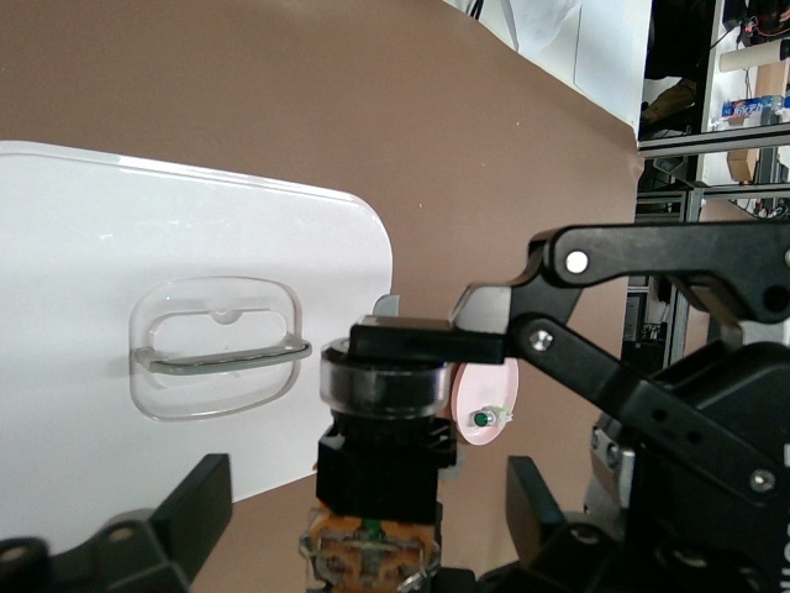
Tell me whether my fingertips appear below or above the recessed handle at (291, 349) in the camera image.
below

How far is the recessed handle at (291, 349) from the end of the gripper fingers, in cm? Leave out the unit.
20.3

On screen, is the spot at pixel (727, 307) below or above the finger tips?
above

